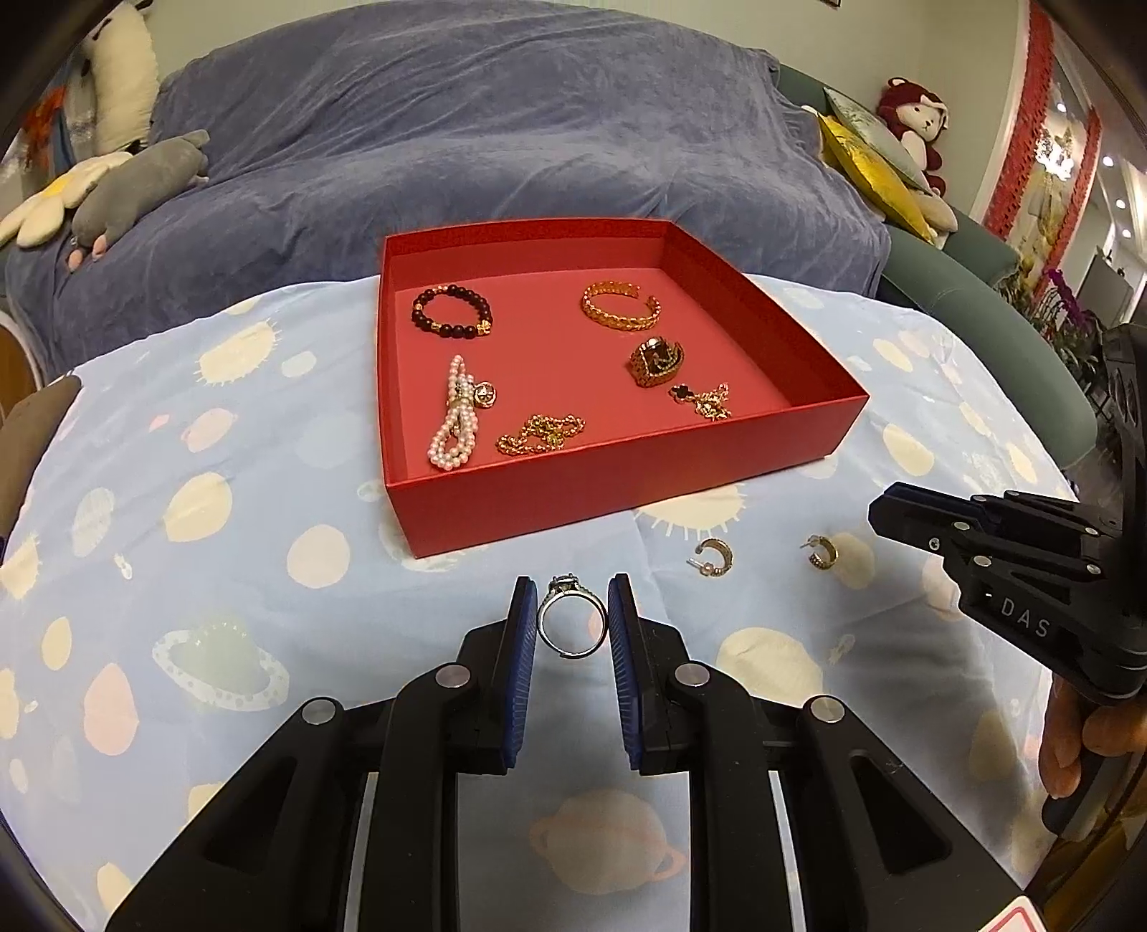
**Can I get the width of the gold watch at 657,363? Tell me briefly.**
The gold watch at 657,363: about 27 mm.

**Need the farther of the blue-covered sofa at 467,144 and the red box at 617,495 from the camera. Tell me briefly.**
Looks like the blue-covered sofa.

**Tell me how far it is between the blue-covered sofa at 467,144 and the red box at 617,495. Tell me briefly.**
About 882 mm apart.

